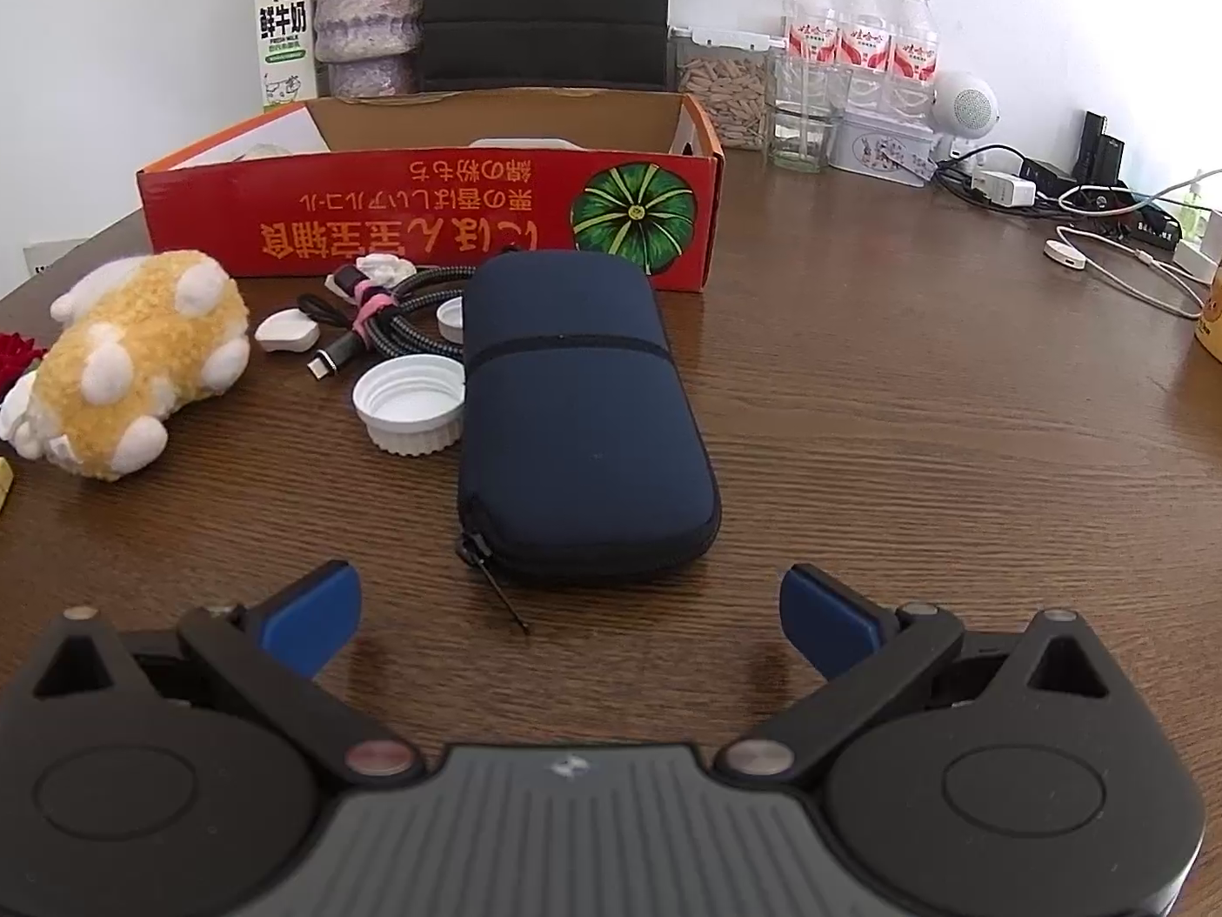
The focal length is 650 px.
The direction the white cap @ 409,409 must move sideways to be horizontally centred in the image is right.
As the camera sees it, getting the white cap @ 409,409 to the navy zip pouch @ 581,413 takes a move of 5.7 centimeters to the right, 0.1 centimeters down and 3.1 centimeters back.
